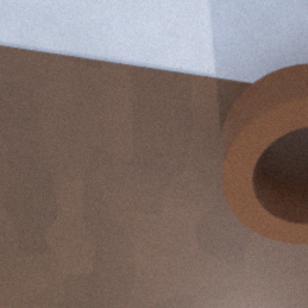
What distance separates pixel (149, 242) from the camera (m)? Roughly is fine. 0.16 m
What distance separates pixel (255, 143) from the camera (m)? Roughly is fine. 0.11 m
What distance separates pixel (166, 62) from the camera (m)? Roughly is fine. 0.12 m
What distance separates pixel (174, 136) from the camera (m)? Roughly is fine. 0.14 m
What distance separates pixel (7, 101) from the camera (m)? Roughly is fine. 0.14 m
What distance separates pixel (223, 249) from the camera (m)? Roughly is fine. 0.16 m
